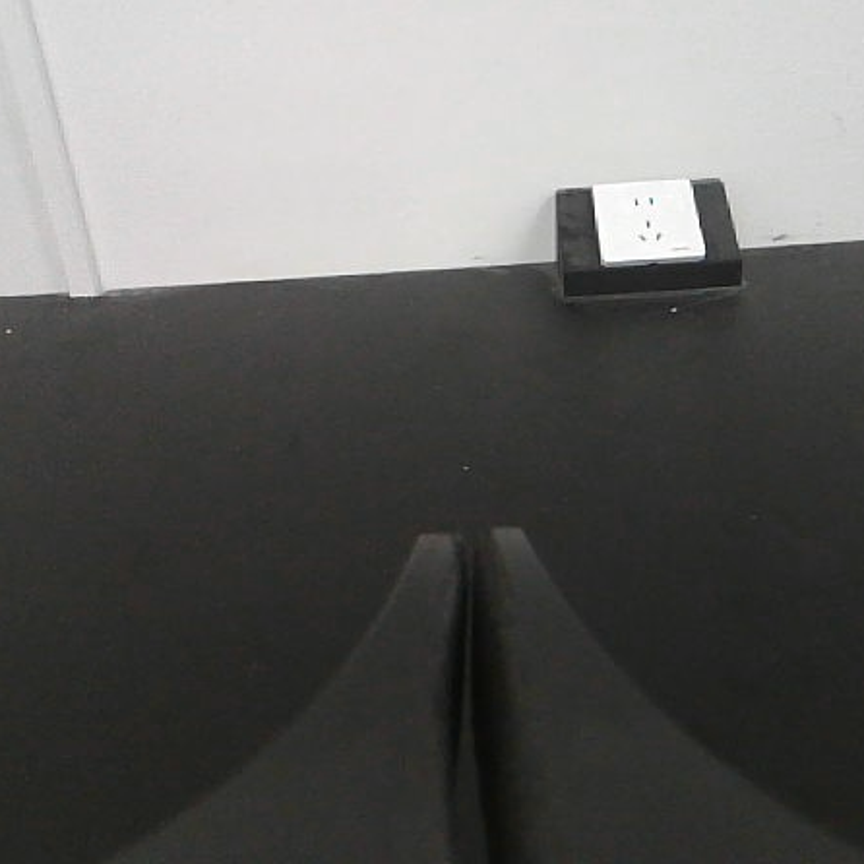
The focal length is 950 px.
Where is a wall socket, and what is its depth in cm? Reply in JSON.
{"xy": [648, 219], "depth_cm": 80.1}
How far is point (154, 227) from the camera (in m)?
0.850
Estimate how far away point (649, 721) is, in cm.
7.6
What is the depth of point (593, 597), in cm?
44.7
